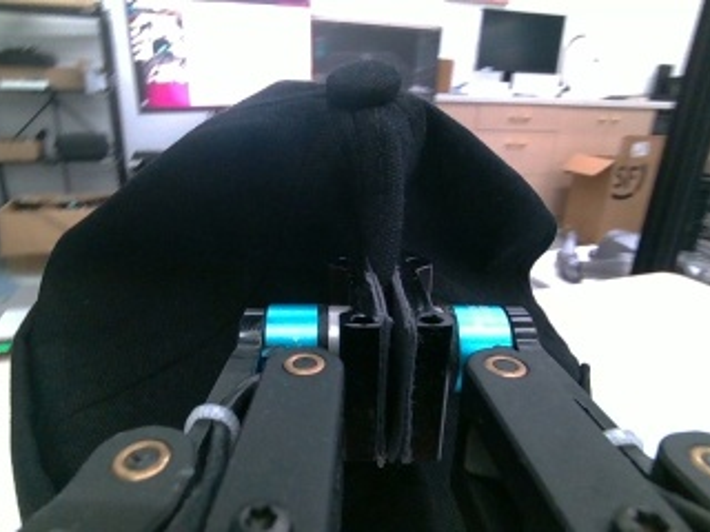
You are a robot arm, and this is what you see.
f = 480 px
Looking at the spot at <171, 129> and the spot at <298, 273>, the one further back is the spot at <171, 129>.
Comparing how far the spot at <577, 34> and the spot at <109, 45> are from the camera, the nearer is the spot at <109, 45>.
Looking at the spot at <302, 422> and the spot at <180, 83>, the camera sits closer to the spot at <302, 422>.
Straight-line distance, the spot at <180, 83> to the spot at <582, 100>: 260 centimeters.
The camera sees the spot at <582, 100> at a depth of 314 centimeters.
